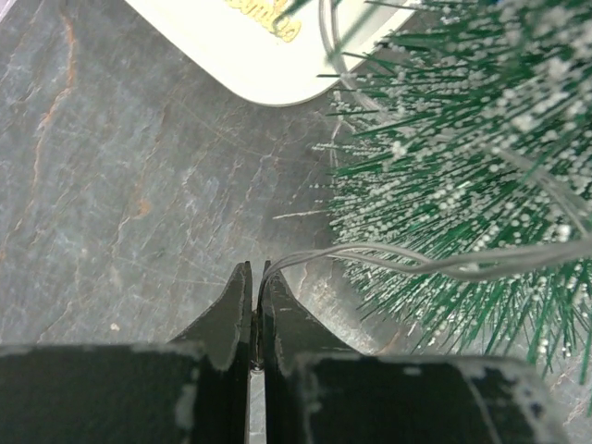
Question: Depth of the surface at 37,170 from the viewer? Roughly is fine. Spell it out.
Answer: Sixteen inches

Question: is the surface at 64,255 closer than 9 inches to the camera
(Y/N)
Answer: N

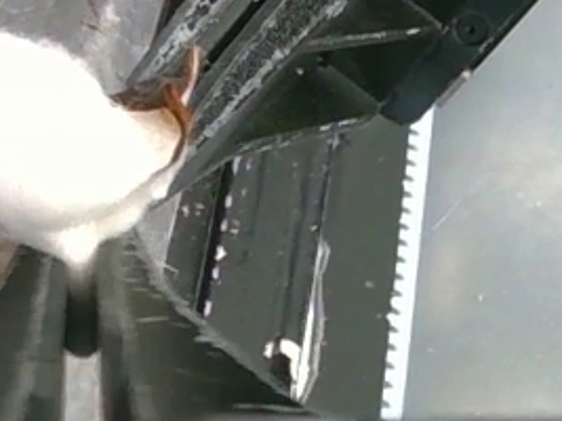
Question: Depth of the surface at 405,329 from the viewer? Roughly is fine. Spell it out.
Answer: Twenty-three inches

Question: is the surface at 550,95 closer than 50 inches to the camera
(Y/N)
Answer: Y

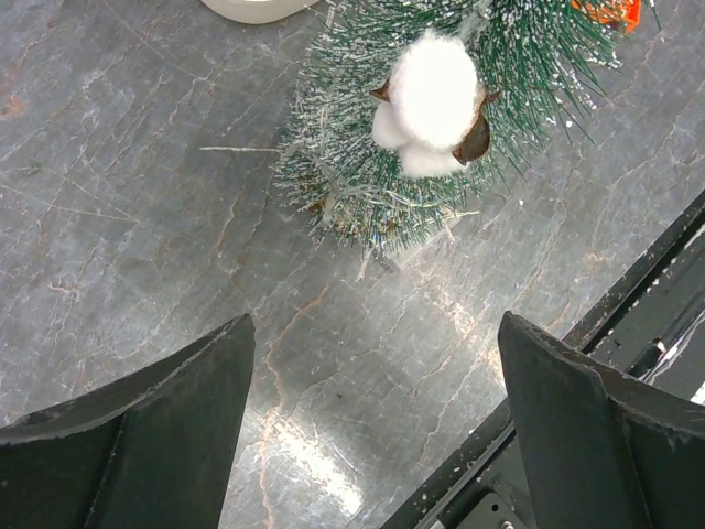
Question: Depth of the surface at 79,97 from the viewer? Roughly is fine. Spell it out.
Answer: Fifteen inches

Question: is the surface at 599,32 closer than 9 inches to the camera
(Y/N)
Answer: Y

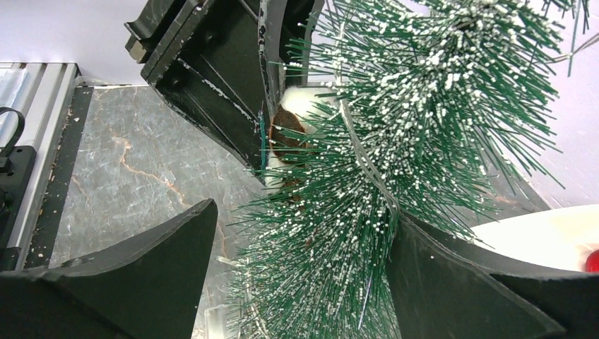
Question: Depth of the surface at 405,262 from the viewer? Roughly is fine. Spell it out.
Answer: Four inches

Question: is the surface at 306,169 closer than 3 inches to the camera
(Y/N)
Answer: N

